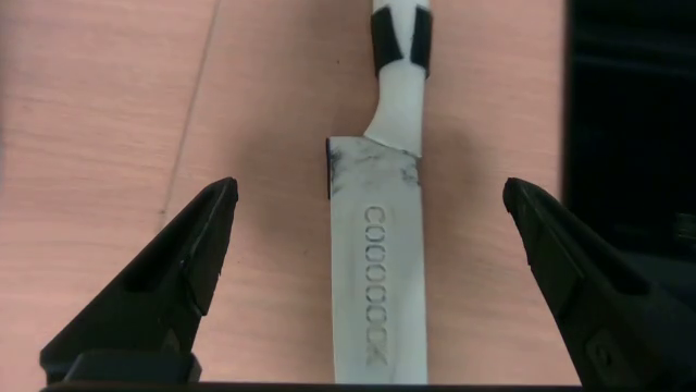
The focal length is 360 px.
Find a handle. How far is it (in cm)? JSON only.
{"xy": [402, 17], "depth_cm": 18.6}
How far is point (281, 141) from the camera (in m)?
0.196
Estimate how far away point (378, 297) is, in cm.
16.4
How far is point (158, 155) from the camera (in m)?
0.194
